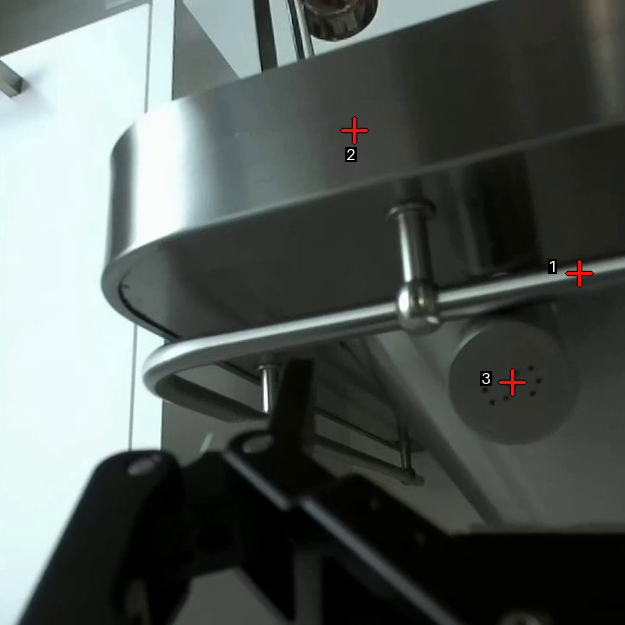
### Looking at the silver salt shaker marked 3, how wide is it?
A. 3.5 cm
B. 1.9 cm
A. 3.5 cm

